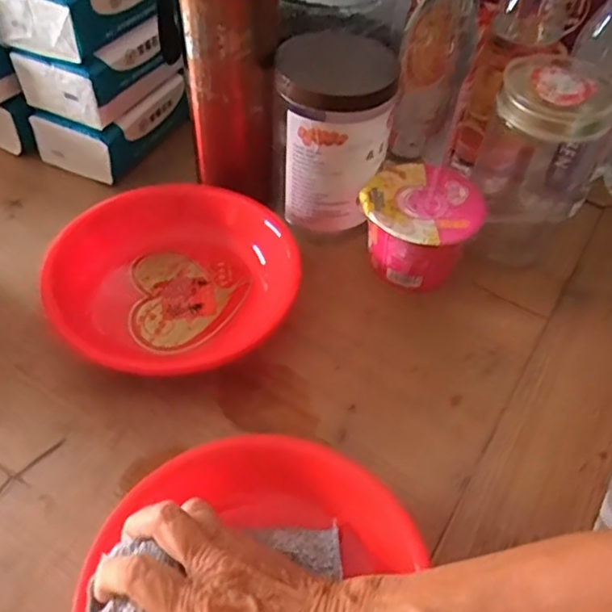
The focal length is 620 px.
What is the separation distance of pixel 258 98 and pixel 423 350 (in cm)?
24.4

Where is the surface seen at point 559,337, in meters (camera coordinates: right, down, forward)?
(0.206, 0.026, 0.505)

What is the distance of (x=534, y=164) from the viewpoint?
1.942 feet

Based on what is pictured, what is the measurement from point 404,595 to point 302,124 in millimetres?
333

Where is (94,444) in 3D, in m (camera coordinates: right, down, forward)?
(-0.145, 0.095, 0.427)

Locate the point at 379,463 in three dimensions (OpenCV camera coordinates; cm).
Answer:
(5.0, 10.8, 42.8)

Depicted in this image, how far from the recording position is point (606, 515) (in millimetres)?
761

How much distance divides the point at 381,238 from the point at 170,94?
0.911 ft

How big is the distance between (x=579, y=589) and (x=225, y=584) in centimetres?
16.7

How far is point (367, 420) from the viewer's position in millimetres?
449

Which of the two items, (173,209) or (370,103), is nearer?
(370,103)

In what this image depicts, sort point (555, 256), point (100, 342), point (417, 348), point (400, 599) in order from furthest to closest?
point (555, 256) → point (417, 348) → point (100, 342) → point (400, 599)

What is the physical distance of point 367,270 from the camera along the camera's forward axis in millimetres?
537

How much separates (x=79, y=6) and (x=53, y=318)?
0.250m

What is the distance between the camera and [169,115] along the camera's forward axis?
0.625 meters

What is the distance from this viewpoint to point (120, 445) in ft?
1.400

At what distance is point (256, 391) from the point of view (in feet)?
1.514

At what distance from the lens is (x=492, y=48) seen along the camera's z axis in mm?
531

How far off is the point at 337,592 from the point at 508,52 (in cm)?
43.9

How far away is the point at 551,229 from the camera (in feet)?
1.849

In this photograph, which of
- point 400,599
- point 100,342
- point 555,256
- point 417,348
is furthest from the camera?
point 555,256

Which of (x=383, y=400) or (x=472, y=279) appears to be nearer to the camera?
(x=383, y=400)
